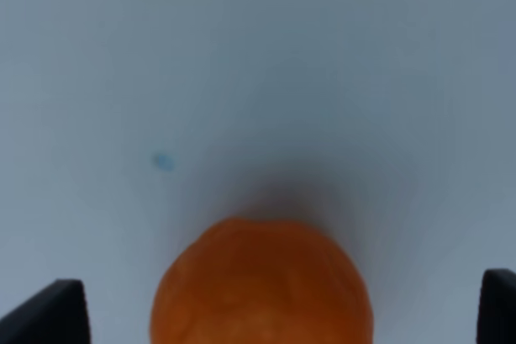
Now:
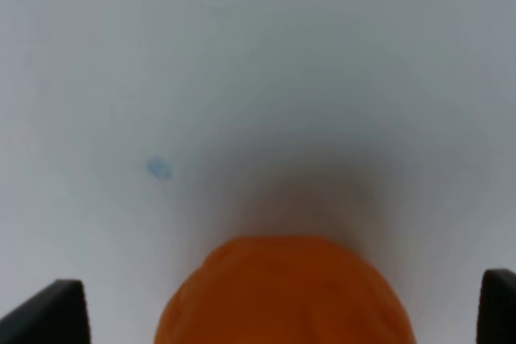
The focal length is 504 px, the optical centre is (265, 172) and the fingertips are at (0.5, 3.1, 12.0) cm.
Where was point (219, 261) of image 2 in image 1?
[212, 236]
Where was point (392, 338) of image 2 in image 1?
[350, 297]
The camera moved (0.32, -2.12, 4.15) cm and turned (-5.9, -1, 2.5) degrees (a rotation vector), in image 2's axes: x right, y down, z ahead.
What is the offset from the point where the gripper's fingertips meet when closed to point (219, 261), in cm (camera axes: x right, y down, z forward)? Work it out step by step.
Match in image 1: (212, 236)
Lens distortion: small
Corrected for the turn = (212, 236) rotated by (5.9, 1, -2.5) degrees = (223, 186)
Disparity in y = 186 - 261 = -75 px
Pixels from centre = 186 - 172 = 14 px
Depth = (focal length × move down - pixels from centre × move ahead) / disparity = (504 × (-2.12) - 14 × 4.15) / (-75) = (-1068.48 - 58.1) / (-75) = -1126.58 / (-75) = 15.0 cm
Right of the camera = (x - centre x) × depth / focal length = (219 - 265) × 15.0 / 504 = -1.4 cm
Down from the camera = (y - centre y) × depth / focal length = (261 - 172) × 15.0 / 504 = 2.6 cm
From the fingertips = (right, down, depth) - fingertips = (-1.4, 2.6, 15.0) - (0.5, 3.1, 12.0) = (-1.9, -0.5, 3.0) cm
If I closed now, would that point be between the fingertips? no
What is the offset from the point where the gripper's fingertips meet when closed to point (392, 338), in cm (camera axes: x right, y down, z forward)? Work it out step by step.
Match in image 1: (350, 297)
Lens distortion: small
Corrected for the turn = (350, 297) rotated by (5.9, 1, -2.5) degrees = (362, 239)
Disparity in y = 239 - 338 = -99 px
Pixels from centre = 239 - 172 = 67 px
Depth = (focal length × move down - pixels from centre × move ahead) / disparity = (504 × (-2.12) - 67 × 4.15) / (-99) = (-1068.48 - 278.05) / (-99) = -1346.53 / (-99) = 13.6 cm
Right of the camera = (x - centre x) × depth / focal length = (392 - 265) × 13.6 / 504 = 3.4 cm
Down from the camera = (y - centre y) × depth / focal length = (338 - 172) × 13.6 / 504 = 4.5 cm
From the fingertips = (right, down, depth) - fingertips = (3.4, 4.5, 13.6) - (0.5, 3.1, 12.0) = (2.9, 1.4, 1.6) cm
If I closed now, would that point be between the fingertips? no
